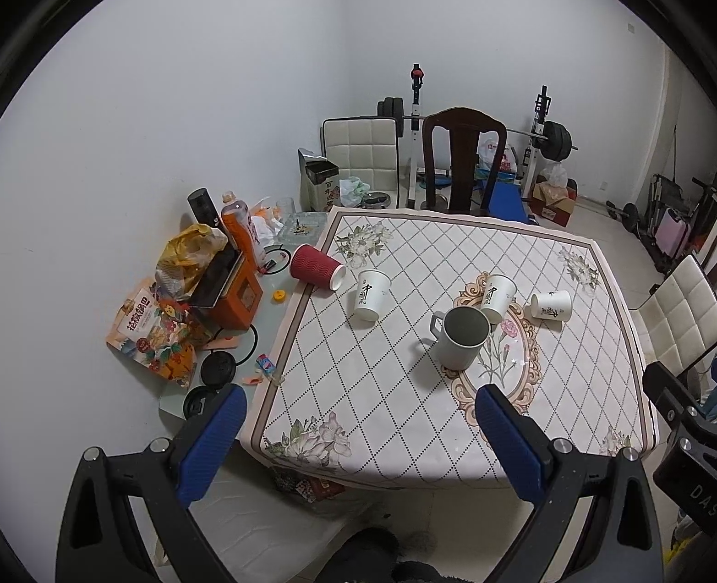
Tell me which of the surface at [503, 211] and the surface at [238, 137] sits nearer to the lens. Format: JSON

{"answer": "surface at [238, 137]"}

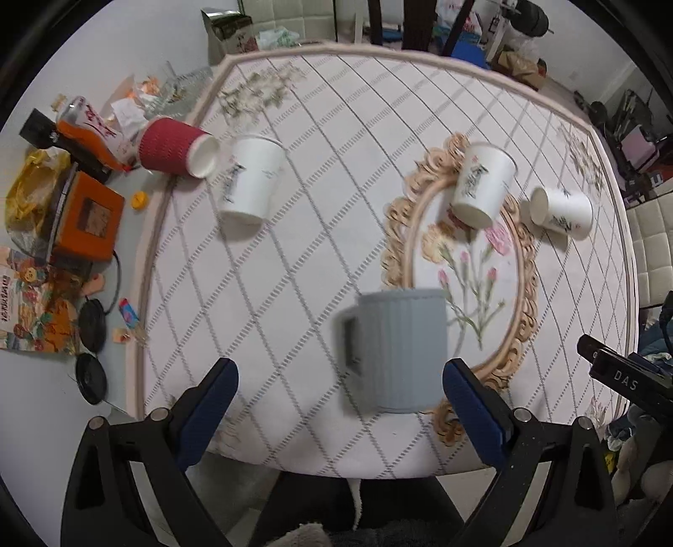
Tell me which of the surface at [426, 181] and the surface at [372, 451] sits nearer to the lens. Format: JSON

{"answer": "surface at [372, 451]"}

